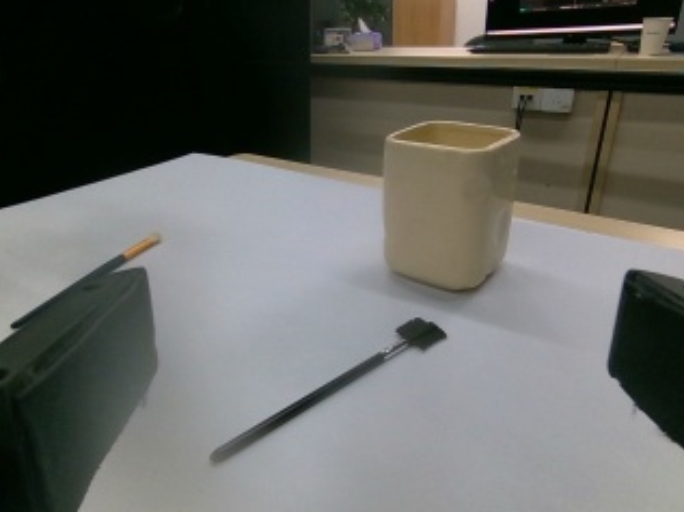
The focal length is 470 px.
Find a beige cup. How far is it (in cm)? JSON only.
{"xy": [452, 160], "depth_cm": 30.7}
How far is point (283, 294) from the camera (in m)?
0.362
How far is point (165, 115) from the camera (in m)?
1.495
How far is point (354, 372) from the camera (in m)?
0.277
